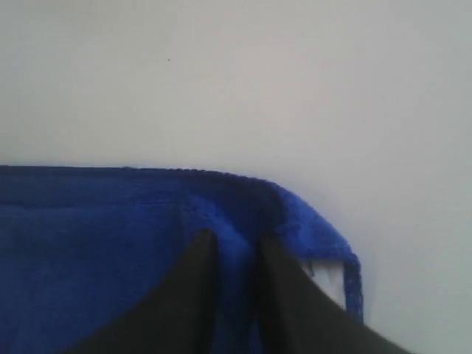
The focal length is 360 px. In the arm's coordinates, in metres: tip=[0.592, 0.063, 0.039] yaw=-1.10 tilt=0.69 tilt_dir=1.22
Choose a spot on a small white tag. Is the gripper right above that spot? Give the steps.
Small white tag: pixel (328, 280)
Where the gripper would land: (274, 248)
Error right in the image ≈ 0.025 m
Error up in the image ≈ -0.009 m
Image right, in the arm's axes = (cos(yaw), sin(yaw)) = (cos(-1.10), sin(-1.10)) = (0.454, -0.891)
Image up, in the arm's axes = (-sin(yaw), cos(yaw)) = (0.891, 0.454)
Move = error right × image right + error up × image up = 0.025 × (0.454, -0.891) + (-0.009) × (0.891, 0.454) = (0.003, -0.026) m
Goal = tip + move = (0.592, 0.063) + (0.003, -0.026) = (0.595, 0.037) m
Length of the move = √(0.003² + (-0.026)²) = 0.026 m
Lined up (within 0.02 m)? 0.026 ≥ 0.02, so no
